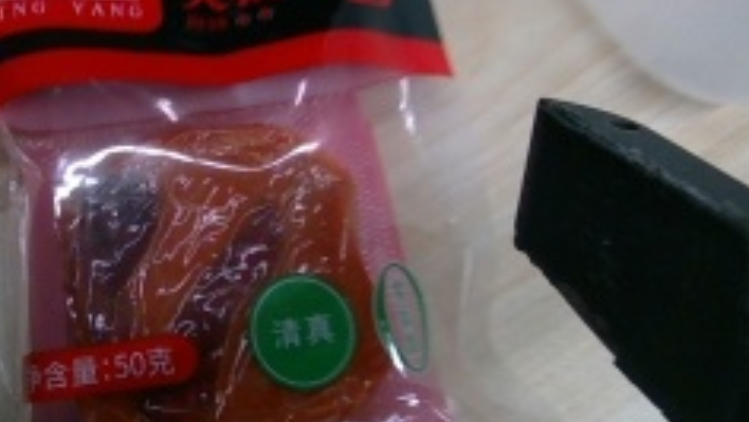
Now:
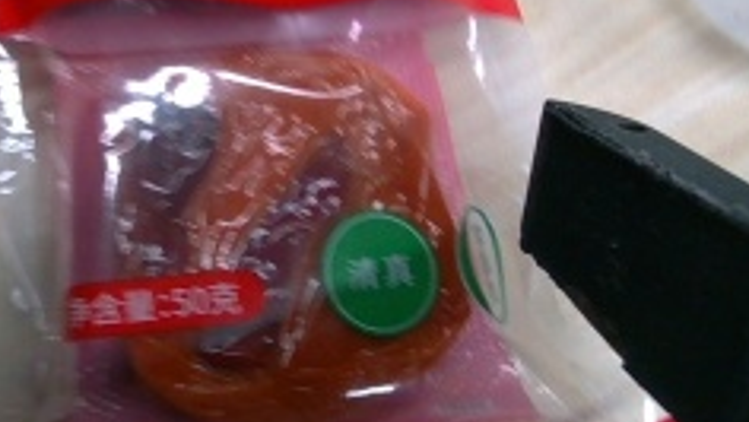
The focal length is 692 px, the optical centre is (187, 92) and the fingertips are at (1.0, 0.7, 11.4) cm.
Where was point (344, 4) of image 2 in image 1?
[280, 76]
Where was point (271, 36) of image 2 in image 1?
[210, 111]
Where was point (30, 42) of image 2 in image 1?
out of view
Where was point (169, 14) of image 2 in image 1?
[116, 95]
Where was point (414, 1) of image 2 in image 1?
[346, 69]
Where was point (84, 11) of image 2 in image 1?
[39, 97]
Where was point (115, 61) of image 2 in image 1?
[67, 143]
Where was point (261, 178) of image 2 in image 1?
[197, 246]
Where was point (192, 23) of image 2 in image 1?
[137, 103]
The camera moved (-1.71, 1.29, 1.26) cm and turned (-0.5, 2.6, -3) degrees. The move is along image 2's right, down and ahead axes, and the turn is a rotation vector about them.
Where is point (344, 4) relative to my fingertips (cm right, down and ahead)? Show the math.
In image 1: (280, 76)
Lens distortion: small
With the camera's turn undone = (280, 76) rotated by (0.5, -2.6, 3) degrees = (249, 74)
Disparity in x = 249 - 344 = -95 px
Pixels from centre = 249 - 187 = 62 px
Depth = (focal length * move right - pixels from centre * move ahead) / disparity = (692 * (-1.71) - 62 * 1.26) / (-95) = (-1183.32 - 78.12) / (-95) = -1261.44 / (-95) = 13.3 cm
Right of the camera = (x - centre x) * depth / focal length = (344 - 187) * 13.3 / 692 = 3.0 cm
Down from the camera = (y - centre y) * depth / focal length = (4 - 92) * 13.3 / 692 = -1.7 cm
From the fingertips = (right, down, depth) - fingertips = (3.0, -1.7, 13.3) - (1.0, 0.7, 11.4) = (2.0, -2.4, 1.9) cm
Would the fingertips close on that exact spot? no
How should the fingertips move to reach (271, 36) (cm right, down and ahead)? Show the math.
In image 1: (210, 111)
Lens distortion: small
With the camera's turn undone = (210, 111) rotated by (0.5, -2.6, 3) degrees = (178, 105)
Disparity in x = 178 - 271 = -93 px
Pixels from centre = 178 - 187 = -9 px
Depth = (focal length * move right - pixels from centre * move ahead) / disparity = (692 * (-1.71) - (-9) * 1.26) / (-93) = (-1183.32 - (-11.34)) / (-93) = -1171.98 / (-93) = 12.6 cm
Right of the camera = (x - centre x) * depth / focal length = (271 - 187) * 12.6 / 692 = 1.5 cm
Down from the camera = (y - centre y) * depth / focal length = (36 - 92) * 12.6 / 692 = -1.0 cm
From the fingertips = (right, down, depth) - fingertips = (1.5, -1.0, 12.6) - (1.0, 0.7, 11.4) = (0.5, -1.7, 1.2) cm
Would the fingertips close on that exact spot? no
